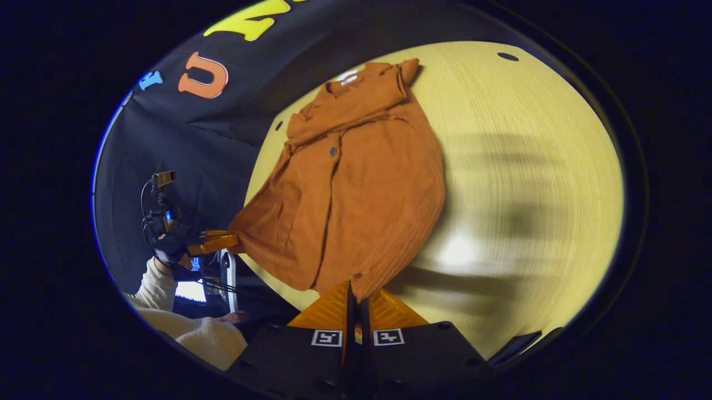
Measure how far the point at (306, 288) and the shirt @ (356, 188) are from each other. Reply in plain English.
About 21.6 centimeters apart.
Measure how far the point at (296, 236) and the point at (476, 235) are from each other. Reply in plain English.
About 30.3 centimeters apart.
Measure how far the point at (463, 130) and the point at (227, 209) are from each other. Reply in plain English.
About 123.6 centimeters apart.
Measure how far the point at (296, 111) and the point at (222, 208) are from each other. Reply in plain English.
About 82.7 centimeters apart.
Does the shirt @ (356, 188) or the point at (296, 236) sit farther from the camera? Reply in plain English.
The point at (296, 236), I'd say.
